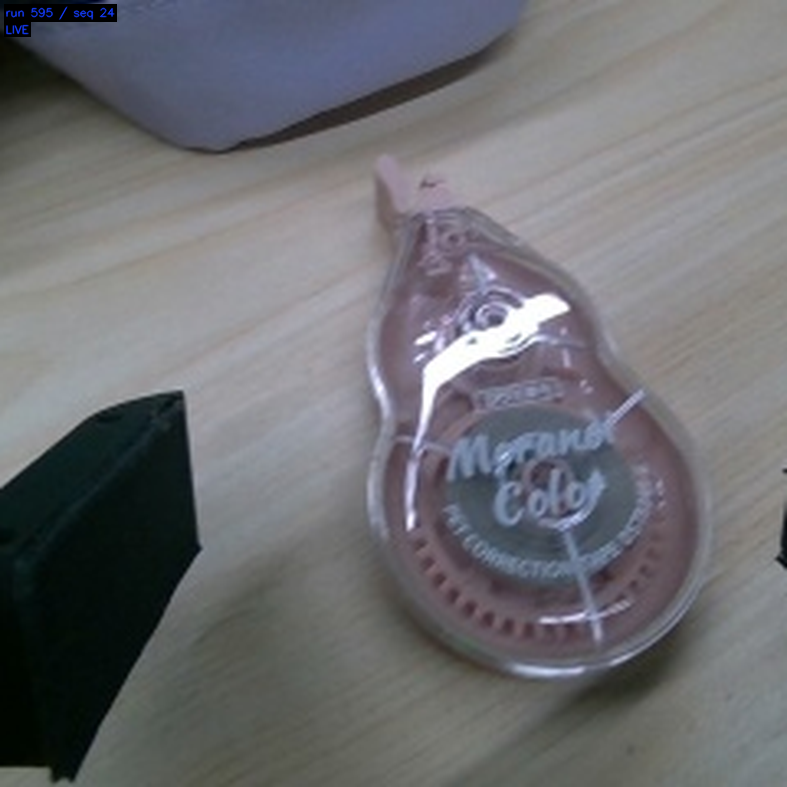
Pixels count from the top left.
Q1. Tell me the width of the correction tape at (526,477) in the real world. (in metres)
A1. 0.048 m

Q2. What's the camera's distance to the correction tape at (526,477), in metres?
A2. 0.110 m

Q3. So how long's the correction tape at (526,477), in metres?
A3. 0.069 m

